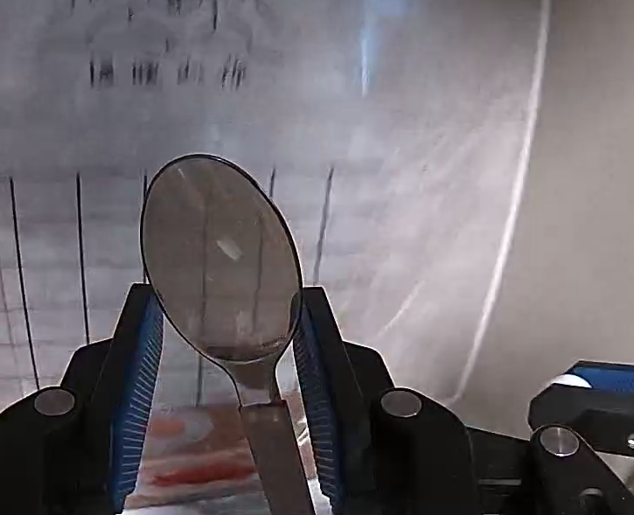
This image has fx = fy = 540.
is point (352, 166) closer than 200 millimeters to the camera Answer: Nope
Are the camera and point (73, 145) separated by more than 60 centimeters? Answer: Nope
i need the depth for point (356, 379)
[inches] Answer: 4
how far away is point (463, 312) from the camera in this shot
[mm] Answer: 487
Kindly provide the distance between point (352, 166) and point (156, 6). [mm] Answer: 169
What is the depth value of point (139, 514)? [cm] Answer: 41
